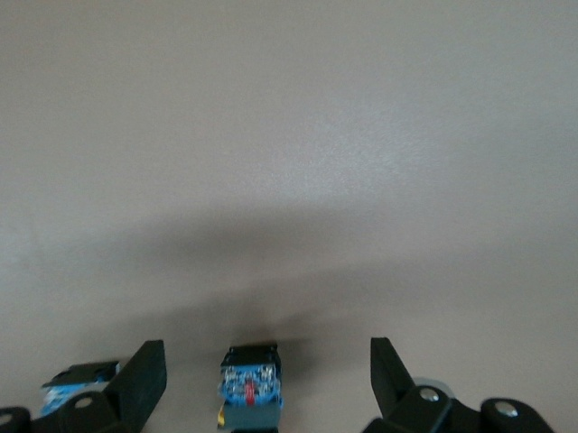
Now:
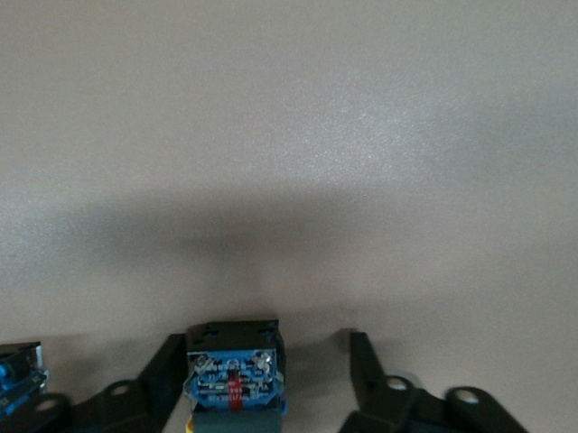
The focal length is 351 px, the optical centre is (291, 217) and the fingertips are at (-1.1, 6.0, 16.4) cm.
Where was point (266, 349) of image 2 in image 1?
[269, 364]
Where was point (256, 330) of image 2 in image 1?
[262, 352]
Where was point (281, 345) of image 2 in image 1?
[278, 362]
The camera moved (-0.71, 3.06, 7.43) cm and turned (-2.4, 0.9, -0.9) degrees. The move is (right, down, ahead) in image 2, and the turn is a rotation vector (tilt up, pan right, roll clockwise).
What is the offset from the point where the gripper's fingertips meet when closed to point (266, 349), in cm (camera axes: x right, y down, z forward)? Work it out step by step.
Same point in image 1: (269, 364)
Lens distortion: small
With the camera's turn undone = (269, 364) rotated by (2.4, -0.9, 0.9) degrees = (262, 347)
Disparity in x = 262 - 266 = -4 px, too small to triangulate
Depth by eye: about 13.1 cm
Right of the camera = (x - centre x) * depth / focal length = (266 - 291) * 13.1 / 351 = -0.9 cm
Down from the camera = (y - centre y) * depth / focal length = (349 - 217) * 13.1 / 351 = 4.9 cm
From the fingertips = (right, down, depth) - fingertips = (-0.9, 4.9, 13.1) - (-1.1, 6.0, 16.4) = (0.2, -1.1, -3.3) cm
Would the fingertips close on that exact spot? maybe
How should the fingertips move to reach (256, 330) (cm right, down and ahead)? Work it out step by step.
Same point in image 1: (262, 352)
Lens distortion: small
With the camera's turn undone = (262, 352) rotated by (2.4, -0.9, 0.9) degrees = (255, 335)
Disparity in y = 335 - 330 = 5 px, too small to triangulate
Depth by eye: about 14.5 cm
Right of the camera = (x - centre x) * depth / focal length = (256 - 291) * 14.5 / 351 = -1.4 cm
Down from the camera = (y - centre y) * depth / focal length = (330 - 217) * 14.5 / 351 = 4.7 cm
From the fingertips = (right, down, depth) - fingertips = (-1.4, 4.7, 14.5) - (-1.1, 6.0, 16.4) = (-0.3, -1.3, -1.9) cm
Would the fingertips close on that exact spot? maybe
